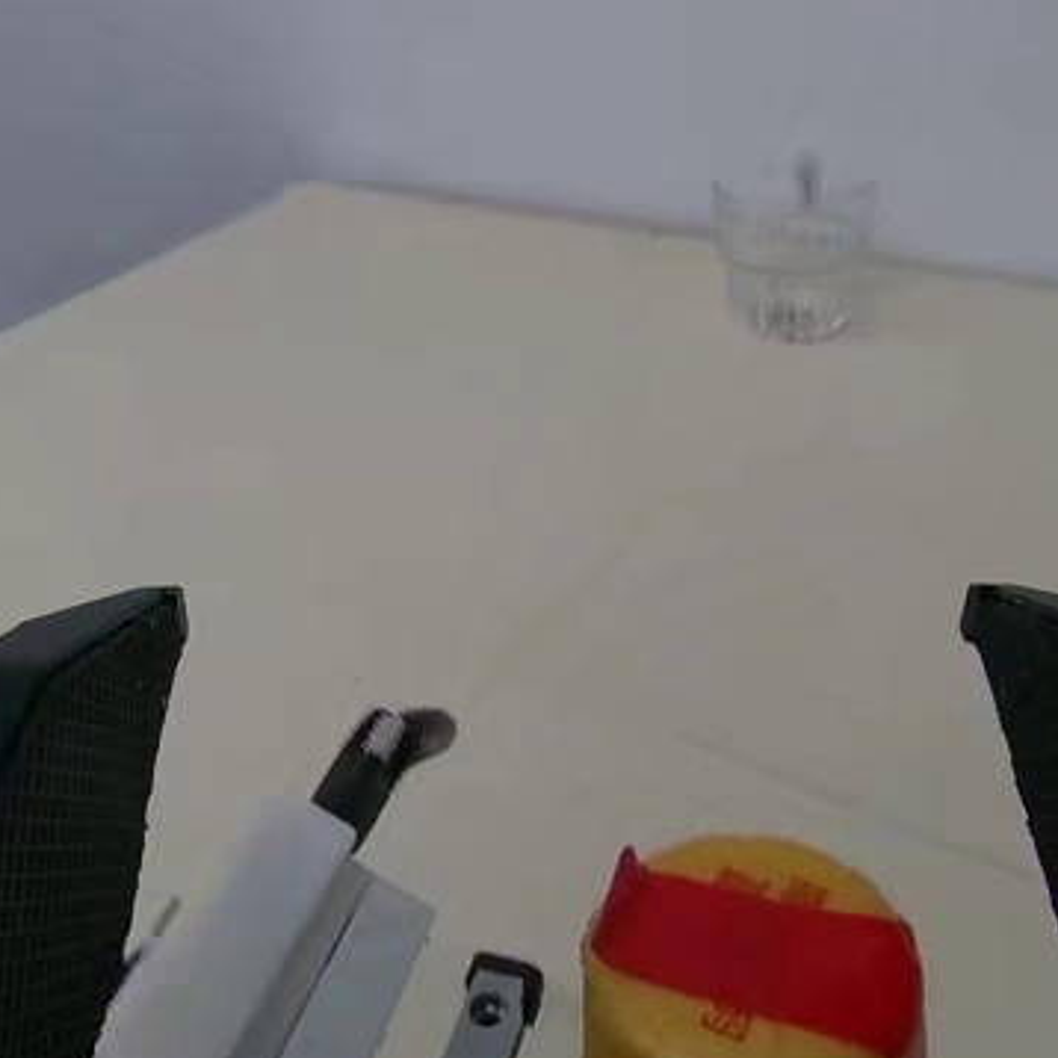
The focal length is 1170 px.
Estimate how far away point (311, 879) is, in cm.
12.7
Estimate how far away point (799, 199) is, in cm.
60.6
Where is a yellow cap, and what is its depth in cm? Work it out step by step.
Position in the image: (746, 1015)
Opposite edges: (583, 1026), (926, 1026)
Size in the image = 926 - 583 = 343 px
Physical size ≈ 2.9 cm
Distance from the camera = focal length · physical size / size in the image = 1170 · 2.9 / 343 = 9.9 cm
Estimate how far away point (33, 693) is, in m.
0.073
